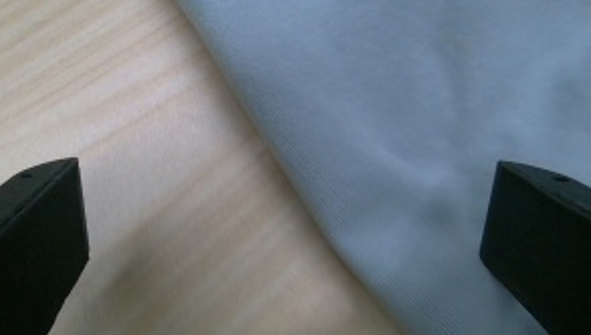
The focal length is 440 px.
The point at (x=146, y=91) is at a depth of 12.0 cm.
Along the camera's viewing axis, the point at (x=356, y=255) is 9.5 cm out.
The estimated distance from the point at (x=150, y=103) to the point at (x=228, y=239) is 4.4 cm.
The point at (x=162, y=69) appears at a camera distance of 12.3 cm.
